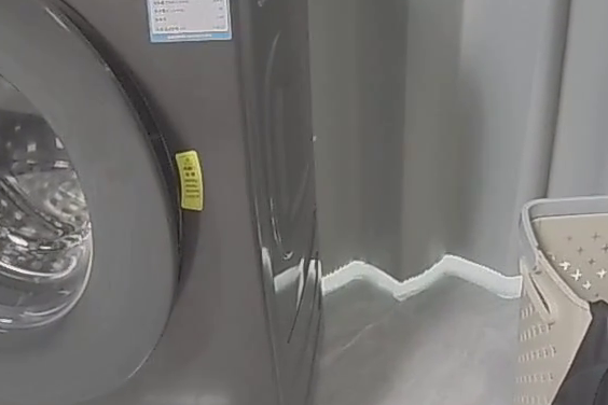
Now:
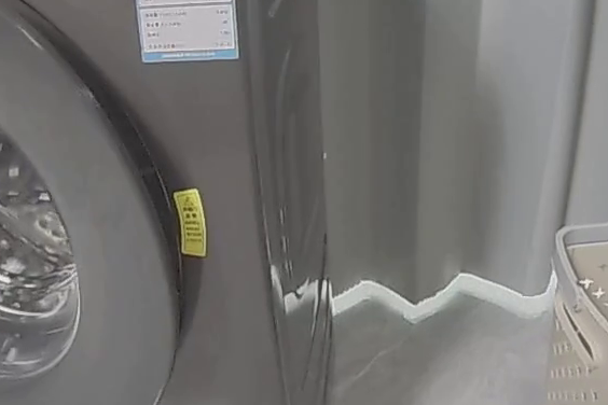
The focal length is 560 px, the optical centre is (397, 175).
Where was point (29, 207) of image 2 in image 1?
[42, 182]
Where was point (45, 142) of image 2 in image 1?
[66, 110]
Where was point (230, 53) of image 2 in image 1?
[225, 35]
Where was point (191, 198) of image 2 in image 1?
[190, 159]
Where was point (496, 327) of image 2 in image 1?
[477, 305]
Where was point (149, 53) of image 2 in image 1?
[157, 34]
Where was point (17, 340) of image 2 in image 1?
[32, 297]
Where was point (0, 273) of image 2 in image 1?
[17, 236]
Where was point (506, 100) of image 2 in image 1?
[486, 90]
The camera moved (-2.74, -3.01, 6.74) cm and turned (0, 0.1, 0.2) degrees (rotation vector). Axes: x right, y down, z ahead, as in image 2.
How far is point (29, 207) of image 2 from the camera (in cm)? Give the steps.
Match in image 1: (42, 182)
Lens distortion: too large to triangulate
Depth by eye ≈ 47.0 cm
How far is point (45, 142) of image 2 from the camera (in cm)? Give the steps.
Match in image 1: (66, 110)
Lens distortion: too large to triangulate
Depth by eye ≈ 34.3 cm
